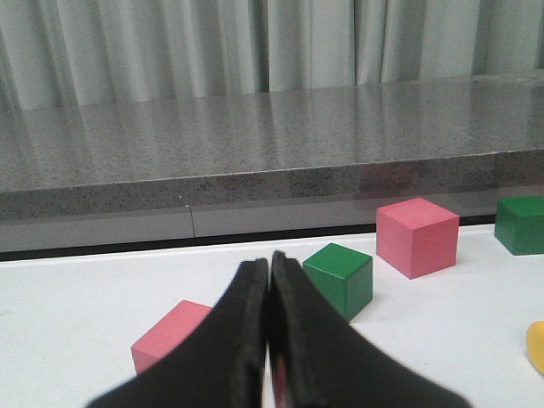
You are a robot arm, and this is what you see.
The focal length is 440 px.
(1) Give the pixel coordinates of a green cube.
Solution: [341, 278]
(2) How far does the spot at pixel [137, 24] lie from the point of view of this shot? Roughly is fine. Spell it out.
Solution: one hundred two centimetres
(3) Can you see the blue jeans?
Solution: no
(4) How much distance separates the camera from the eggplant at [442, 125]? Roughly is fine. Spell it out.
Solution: eggplant not visible
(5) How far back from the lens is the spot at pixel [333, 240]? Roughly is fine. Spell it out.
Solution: fifty-five centimetres
